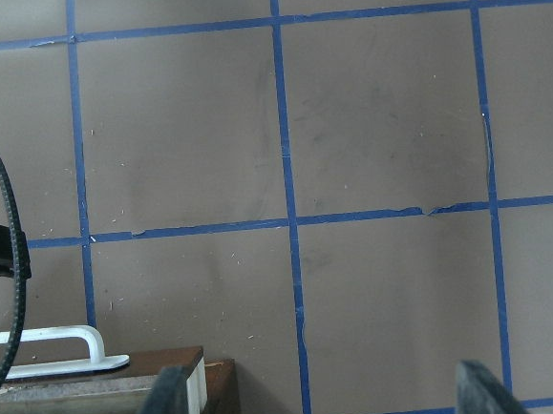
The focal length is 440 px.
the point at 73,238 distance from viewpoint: 52.5 cm
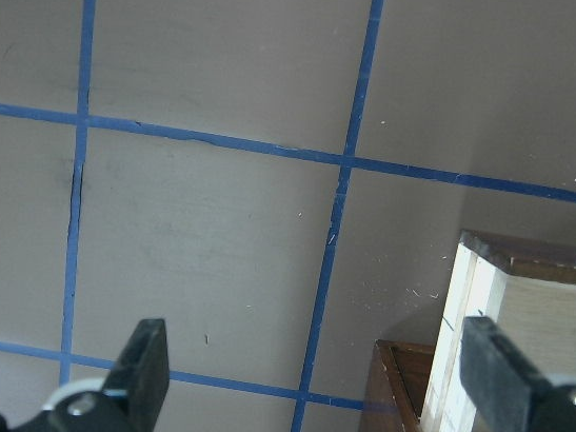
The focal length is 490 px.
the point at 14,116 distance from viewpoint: 42.7 cm
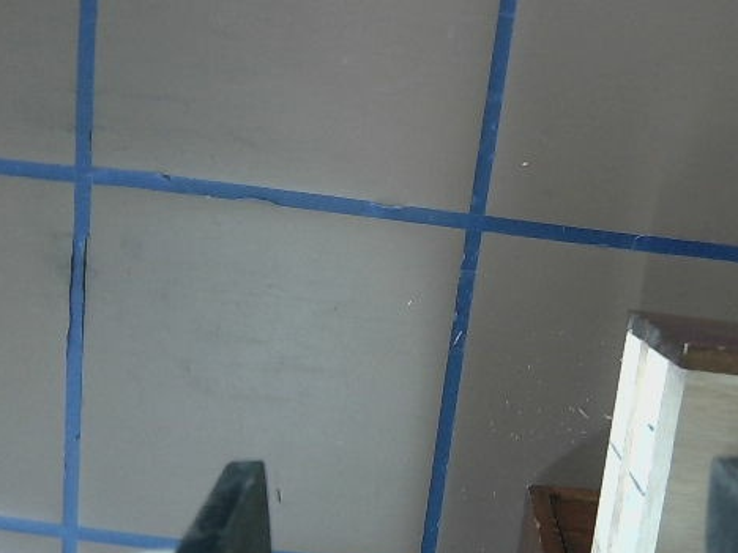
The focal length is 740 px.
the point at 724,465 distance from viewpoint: 13.1 cm
